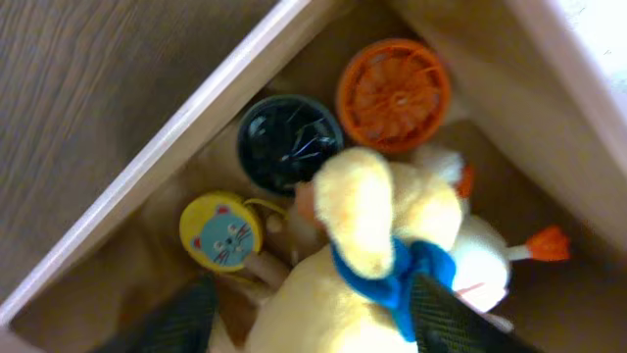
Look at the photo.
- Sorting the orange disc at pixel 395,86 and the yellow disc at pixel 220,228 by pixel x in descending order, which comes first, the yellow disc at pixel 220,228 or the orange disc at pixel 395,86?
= the orange disc
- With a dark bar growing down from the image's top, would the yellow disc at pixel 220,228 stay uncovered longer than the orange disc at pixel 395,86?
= yes
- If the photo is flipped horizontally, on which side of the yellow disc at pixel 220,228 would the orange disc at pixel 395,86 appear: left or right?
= left
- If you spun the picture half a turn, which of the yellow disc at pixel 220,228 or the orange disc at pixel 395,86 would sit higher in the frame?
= the yellow disc
